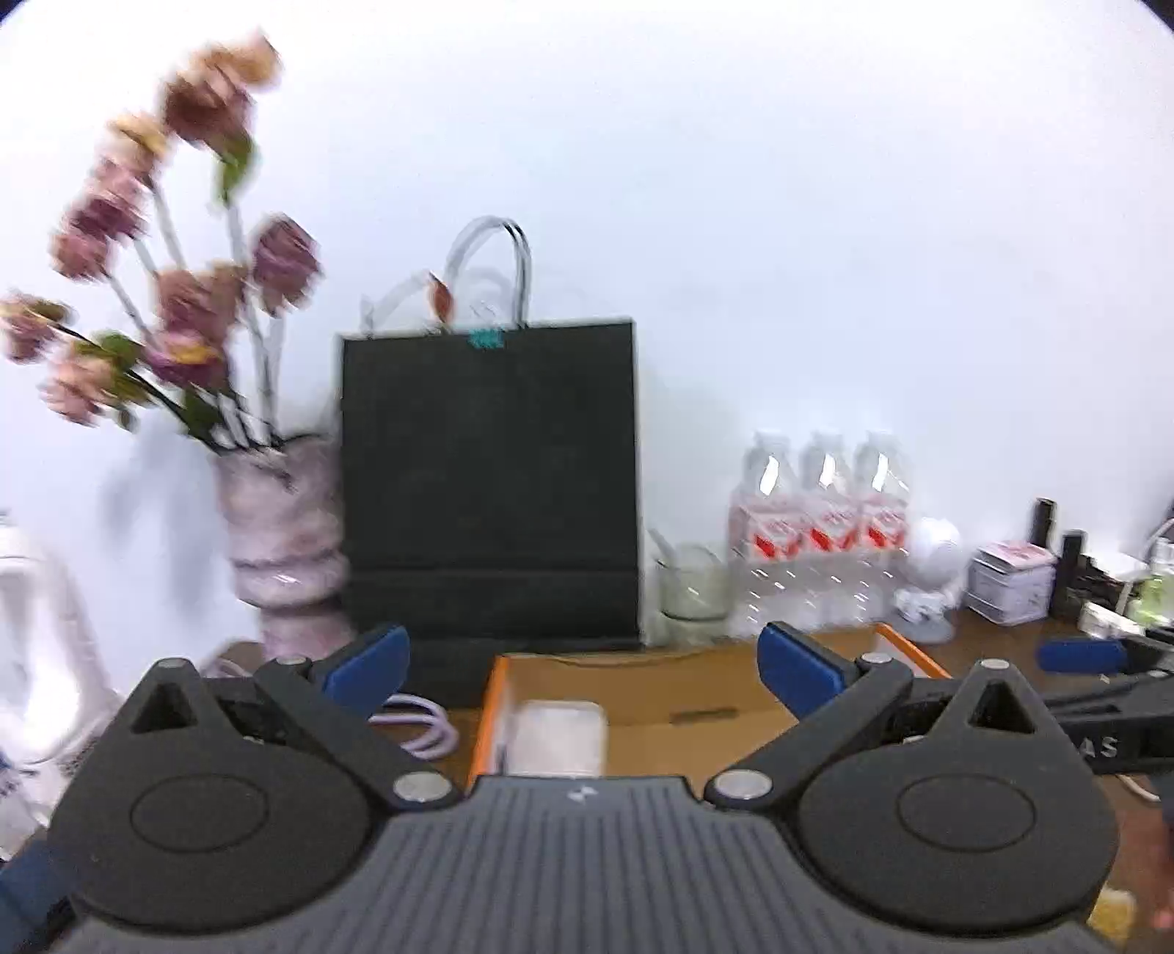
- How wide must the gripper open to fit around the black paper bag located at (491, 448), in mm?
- I'd put it at 242 millimetres.
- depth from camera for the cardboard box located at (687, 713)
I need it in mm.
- It's roughly 423 millimetres from the lens.
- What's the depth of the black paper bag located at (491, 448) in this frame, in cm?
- It's roughly 43.3 centimetres from the lens.
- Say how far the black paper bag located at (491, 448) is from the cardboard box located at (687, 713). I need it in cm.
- Around 27.0 centimetres, point to point.
